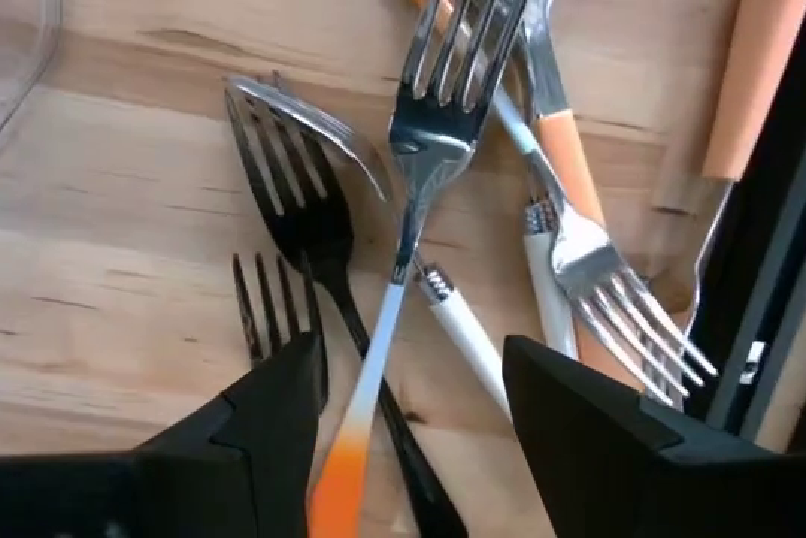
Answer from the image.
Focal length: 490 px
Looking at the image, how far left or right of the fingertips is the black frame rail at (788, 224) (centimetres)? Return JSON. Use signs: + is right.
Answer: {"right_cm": 11}
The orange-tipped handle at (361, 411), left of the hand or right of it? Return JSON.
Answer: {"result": "left"}
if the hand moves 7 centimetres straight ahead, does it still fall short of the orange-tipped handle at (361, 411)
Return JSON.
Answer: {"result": false}
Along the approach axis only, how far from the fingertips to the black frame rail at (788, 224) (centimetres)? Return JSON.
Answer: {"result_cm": 4}
